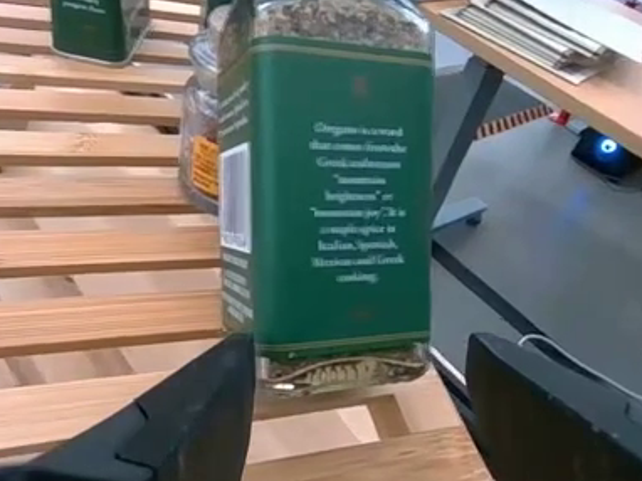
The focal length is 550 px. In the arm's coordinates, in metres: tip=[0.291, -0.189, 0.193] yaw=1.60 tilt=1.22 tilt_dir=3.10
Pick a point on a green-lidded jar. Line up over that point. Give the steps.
Green-lidded jar: pixel (326, 68)
Going straight down, the gripper lands at: (325, 454)
Offset right in the image ≈ -0.017 m
Offset up in the image ≈ 0.040 m
Image right, in the arm's axes = (cos(yaw), sin(yaw)) = (cos(1.60), sin(1.60)) = (-0.029, 1.000)
Image up, in the arm's axes = (-sin(yaw), cos(yaw)) = (-1.000, -0.029)
Move = offset right · image right + offset up · image up = -0.017 · (-0.029, 1.000) + 0.040 · (-1.000, -0.029) = (-0.040, -0.018) m
Goal = tip + move = (0.291, -0.189) + (-0.040, -0.018) = (0.251, -0.207) m
Distance to move = √((-0.040)² + (-0.018)²) = 0.044 m
Lined up before moving (within 0.02 m)? 0.044 ≥ 0.02, so no
